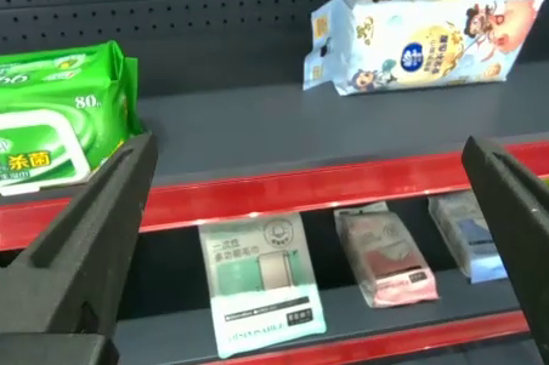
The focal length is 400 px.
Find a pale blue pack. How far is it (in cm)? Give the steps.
Position in the image: (430, 32)
Endpoints: (313, 39), (530, 27)
Apparent size = √((530 - 313)² + (39 - 27)²) = 217 px
True size ≈ 23.0 cm
Depth = focal length × true size / apparent size = 400 × 23.0 / 217 = 42.4 cm
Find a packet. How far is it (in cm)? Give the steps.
Position in the image: (265, 300)
Endpoints: (210, 292), (312, 275)
Apparent size = √((312 - 210)² + (292 - 275)²) = 103 px
True size ≈ 17.0 cm
Depth = focal length × true size / apparent size = 400 × 17.0 / 103 = 66.0 cm
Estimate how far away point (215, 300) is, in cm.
64.6
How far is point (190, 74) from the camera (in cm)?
50.0
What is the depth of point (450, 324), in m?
0.685
